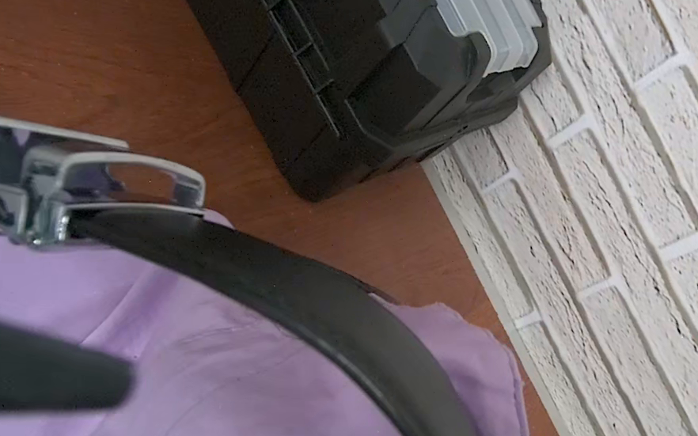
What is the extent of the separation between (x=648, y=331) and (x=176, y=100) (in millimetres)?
427

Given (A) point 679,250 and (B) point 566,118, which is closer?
(A) point 679,250

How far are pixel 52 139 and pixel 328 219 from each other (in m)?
0.33

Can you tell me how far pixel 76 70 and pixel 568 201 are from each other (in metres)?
0.38

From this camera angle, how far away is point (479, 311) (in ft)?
1.66

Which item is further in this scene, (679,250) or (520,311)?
(520,311)

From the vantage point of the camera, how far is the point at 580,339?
0.49m

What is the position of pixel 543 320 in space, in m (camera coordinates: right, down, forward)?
(0.200, 0.099, 0.519)

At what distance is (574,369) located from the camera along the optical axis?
50.6cm

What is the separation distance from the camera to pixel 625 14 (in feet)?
1.28

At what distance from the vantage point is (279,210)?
427mm

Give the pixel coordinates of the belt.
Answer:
(339, 320)

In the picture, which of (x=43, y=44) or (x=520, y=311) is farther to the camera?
(x=520, y=311)

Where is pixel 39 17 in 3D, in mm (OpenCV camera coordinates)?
(-183, -113, 399)

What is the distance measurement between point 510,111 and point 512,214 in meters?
0.10

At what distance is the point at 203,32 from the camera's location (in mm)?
455

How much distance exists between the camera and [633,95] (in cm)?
40.2

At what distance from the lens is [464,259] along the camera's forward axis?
1.708 ft
